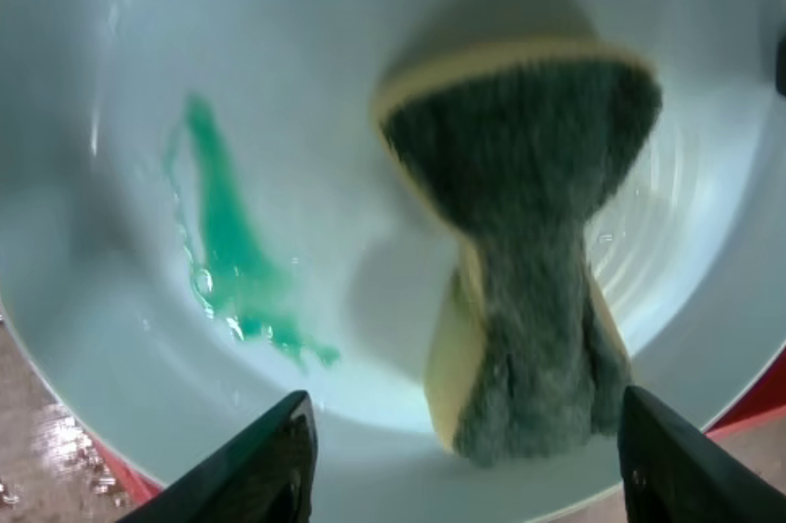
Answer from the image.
To put the sponge located at x=513, y=122 dead centre, is aiming the camera a bit more to the left the correct fix?
[A] yes
[B] no
B
Pushing the plate located at x=138, y=34 from its right side in the image, would it travel toward the middle or the edge of the photo?
[A] the middle
[B] the edge
B
For a narrow frame that holds only half the photo, right or left, which half should go in so the sponge located at x=513, y=122 is excluded?
[A] left
[B] right
A
